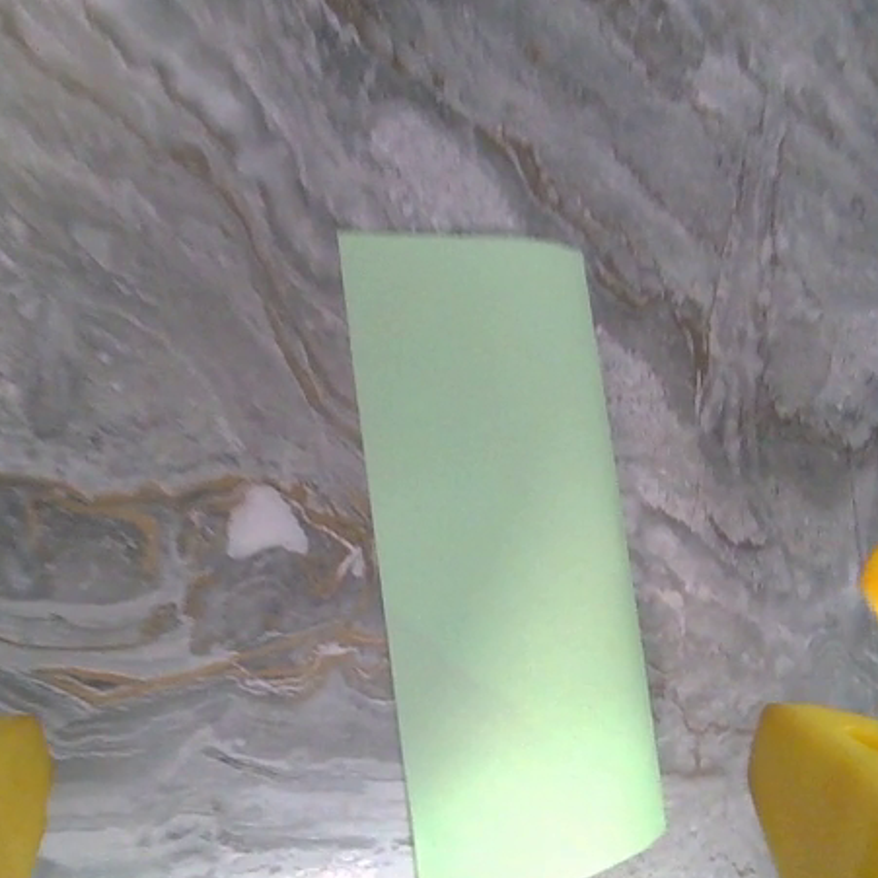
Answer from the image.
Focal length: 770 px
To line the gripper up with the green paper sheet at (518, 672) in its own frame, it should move 3.9 cm to the right and 8.5 cm down.
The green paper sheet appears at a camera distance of 23.2 cm.
